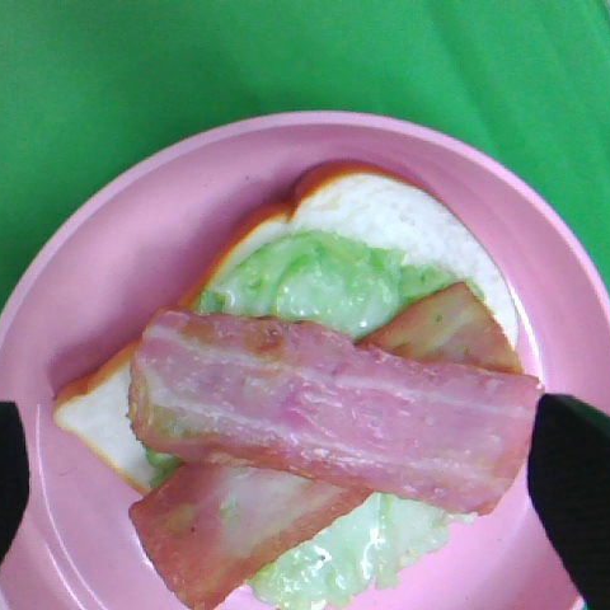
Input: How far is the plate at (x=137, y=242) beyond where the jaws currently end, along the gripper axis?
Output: 0.085m.
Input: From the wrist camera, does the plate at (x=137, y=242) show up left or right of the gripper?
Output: Left.
